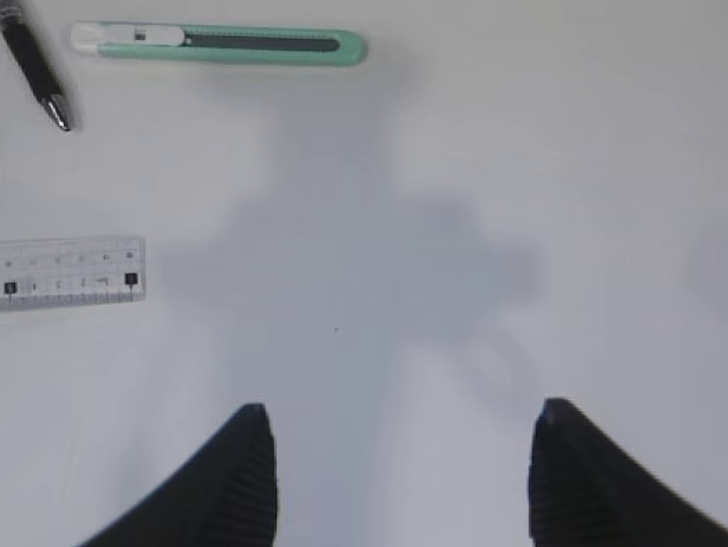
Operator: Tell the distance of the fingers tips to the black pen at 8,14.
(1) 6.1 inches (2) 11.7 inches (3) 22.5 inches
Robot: 2
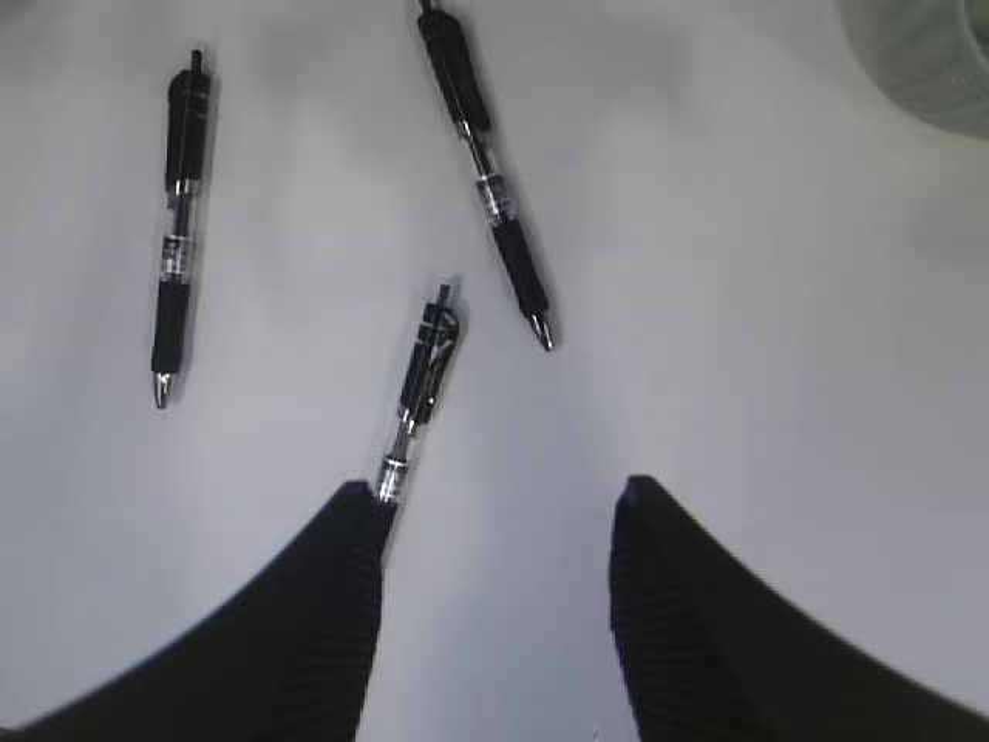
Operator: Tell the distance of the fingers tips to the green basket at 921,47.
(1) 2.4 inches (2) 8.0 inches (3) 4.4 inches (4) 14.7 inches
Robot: 2
